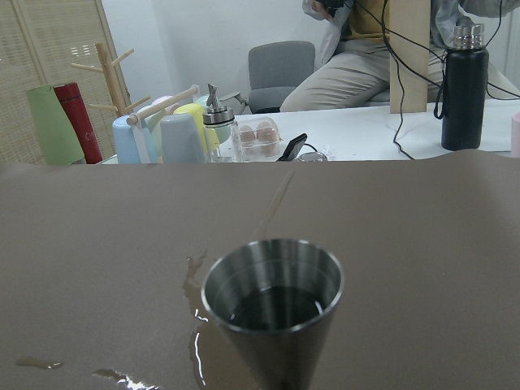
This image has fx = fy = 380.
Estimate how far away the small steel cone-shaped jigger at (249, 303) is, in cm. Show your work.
Actual size ≈ 4.6 cm
Edge pixels: (201, 286), (329, 331)
Size in the image = √((329 - 201)² + (331 - 286)²) = 136 px
Distance from the camera = focal length · actual size / size in the image = 380 · 4.6 / 136 = 12.9 cm
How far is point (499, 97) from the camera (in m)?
1.062
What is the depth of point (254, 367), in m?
0.133
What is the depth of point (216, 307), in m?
0.132
